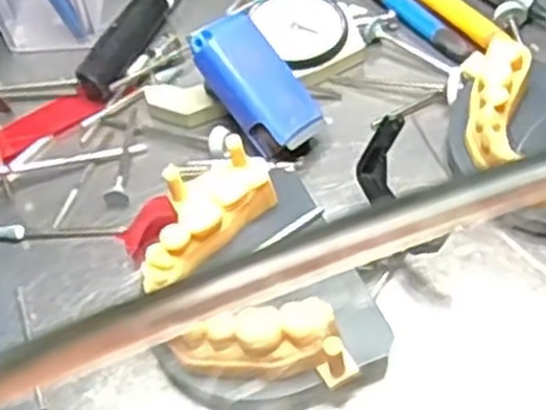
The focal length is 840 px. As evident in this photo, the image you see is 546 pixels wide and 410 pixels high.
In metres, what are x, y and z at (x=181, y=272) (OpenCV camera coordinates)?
(-0.025, 0.019, 0.240)

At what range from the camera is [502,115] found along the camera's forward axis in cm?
25.8

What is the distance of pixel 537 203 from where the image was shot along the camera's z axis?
0.822 ft

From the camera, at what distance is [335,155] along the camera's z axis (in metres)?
0.282

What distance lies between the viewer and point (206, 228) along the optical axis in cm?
24.3

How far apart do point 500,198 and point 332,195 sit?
54mm

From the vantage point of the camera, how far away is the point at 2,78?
322 millimetres

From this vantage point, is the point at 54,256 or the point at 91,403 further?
the point at 54,256

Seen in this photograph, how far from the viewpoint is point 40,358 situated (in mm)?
250

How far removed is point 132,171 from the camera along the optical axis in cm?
28.6

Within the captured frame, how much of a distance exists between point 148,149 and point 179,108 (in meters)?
0.018

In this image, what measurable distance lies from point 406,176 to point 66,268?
111mm

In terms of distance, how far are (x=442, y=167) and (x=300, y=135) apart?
0.158 ft

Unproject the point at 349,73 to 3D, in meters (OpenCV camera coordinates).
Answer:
(0.028, -0.048, 0.306)

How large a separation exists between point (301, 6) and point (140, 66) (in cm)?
6.2

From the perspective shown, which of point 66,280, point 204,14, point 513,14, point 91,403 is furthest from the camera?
point 204,14

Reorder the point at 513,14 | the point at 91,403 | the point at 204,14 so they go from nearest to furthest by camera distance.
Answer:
the point at 91,403 → the point at 513,14 → the point at 204,14

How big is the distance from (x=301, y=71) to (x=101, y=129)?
0.072 m

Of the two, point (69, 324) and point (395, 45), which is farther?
point (395, 45)

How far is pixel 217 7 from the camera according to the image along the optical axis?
33.8cm

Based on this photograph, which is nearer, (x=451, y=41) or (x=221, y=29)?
(x=221, y=29)

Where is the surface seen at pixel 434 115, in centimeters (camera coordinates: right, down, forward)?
(5.7, -3.1, 28.9)

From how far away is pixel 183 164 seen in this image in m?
0.287
